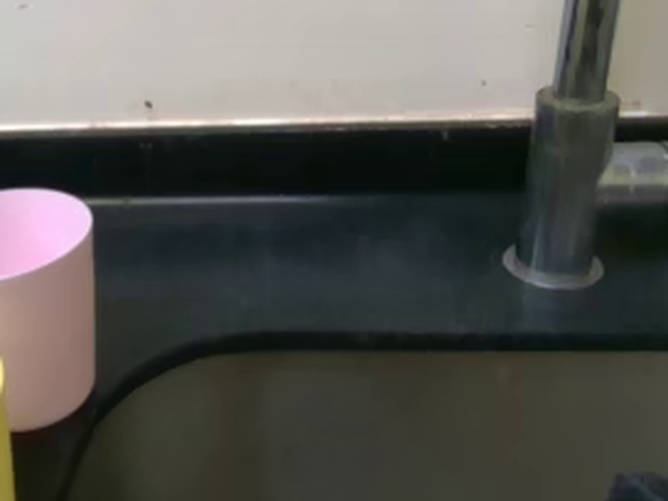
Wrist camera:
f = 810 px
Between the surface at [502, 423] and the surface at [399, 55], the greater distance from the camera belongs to the surface at [399, 55].
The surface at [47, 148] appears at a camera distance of 49 centimetres.
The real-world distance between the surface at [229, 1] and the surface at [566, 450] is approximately 30 centimetres.
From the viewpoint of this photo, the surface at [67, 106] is 49 centimetres away.
